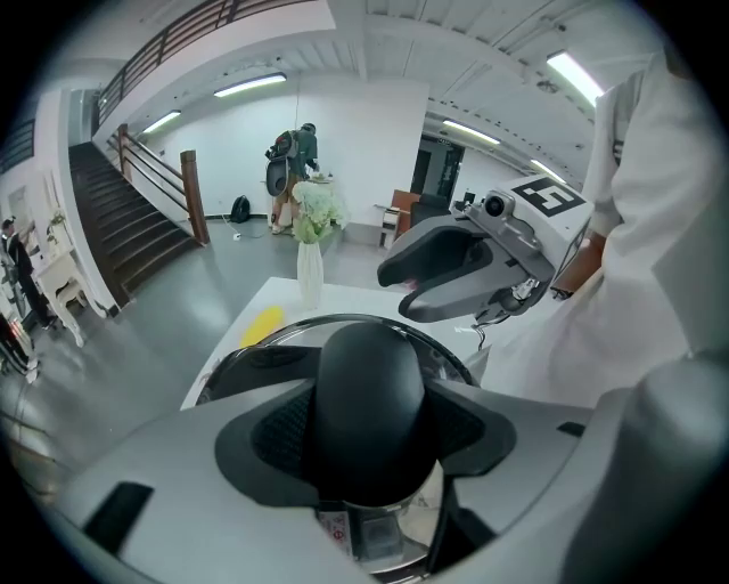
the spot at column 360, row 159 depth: 2294 mm
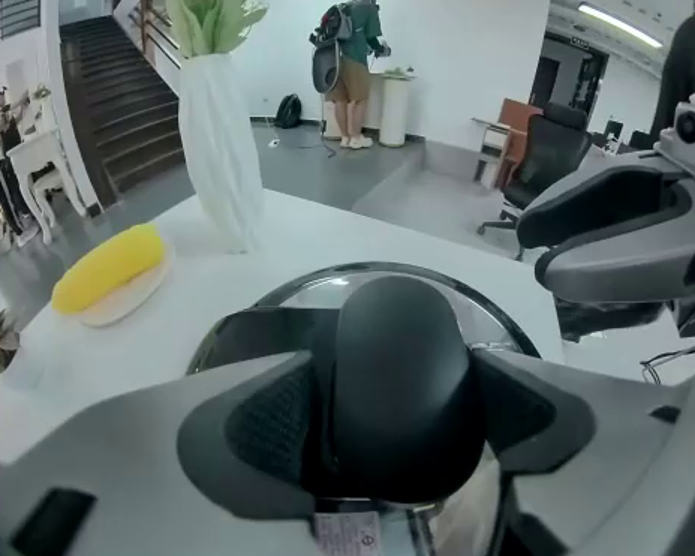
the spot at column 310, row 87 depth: 2439 mm
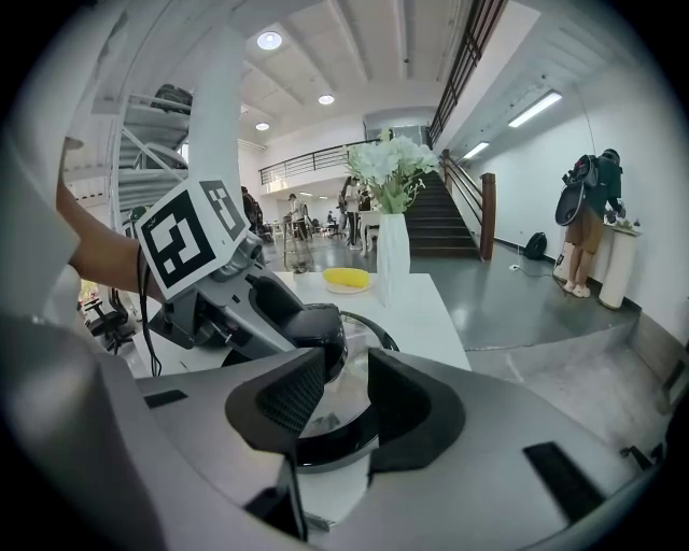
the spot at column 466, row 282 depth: 1596 mm
